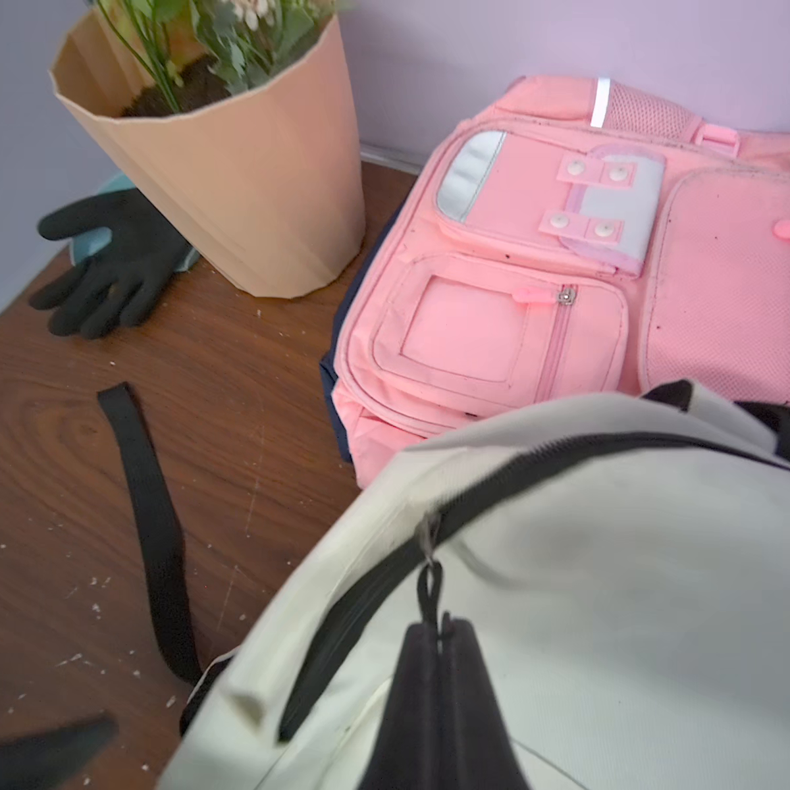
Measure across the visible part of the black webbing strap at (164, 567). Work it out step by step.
Real size: about 25.3 cm
Opposite edges: (120, 384), (192, 683)
Size in the image = sqrt((192 - 120)^2 + (683 - 384)^2) = 308 px
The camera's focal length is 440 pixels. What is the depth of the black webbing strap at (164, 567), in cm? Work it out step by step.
Depth = focal length * real size / size in the image = 440 * 25.3 / 308 = 36.1 cm
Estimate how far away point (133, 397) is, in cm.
41.2
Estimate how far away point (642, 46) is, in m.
0.340
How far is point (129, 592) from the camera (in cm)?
33.9
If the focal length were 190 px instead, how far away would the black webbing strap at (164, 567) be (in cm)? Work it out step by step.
Depth = focal length * real size / size in the image = 190 * 25.3 / 308 = 15.6 cm
